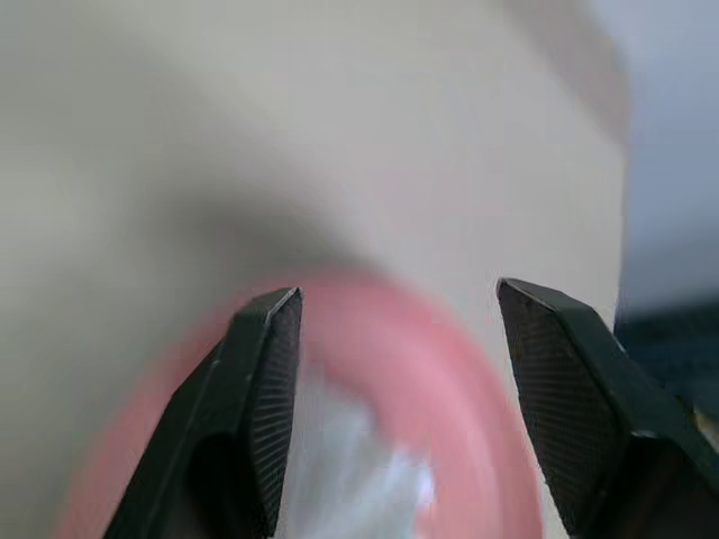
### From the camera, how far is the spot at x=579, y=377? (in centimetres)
6.4

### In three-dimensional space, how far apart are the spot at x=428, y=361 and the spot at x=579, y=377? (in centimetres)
15.5

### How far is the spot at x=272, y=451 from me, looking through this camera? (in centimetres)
7.0

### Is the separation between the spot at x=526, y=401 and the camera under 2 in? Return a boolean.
false

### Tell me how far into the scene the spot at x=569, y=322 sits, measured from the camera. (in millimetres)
71

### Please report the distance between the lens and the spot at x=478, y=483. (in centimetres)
21.3

